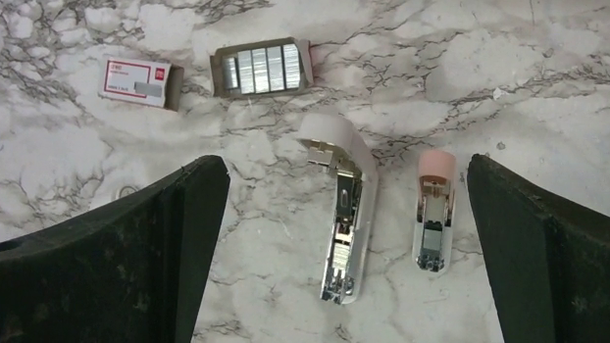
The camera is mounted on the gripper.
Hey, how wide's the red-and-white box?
3.6 cm

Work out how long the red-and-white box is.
7.0 cm

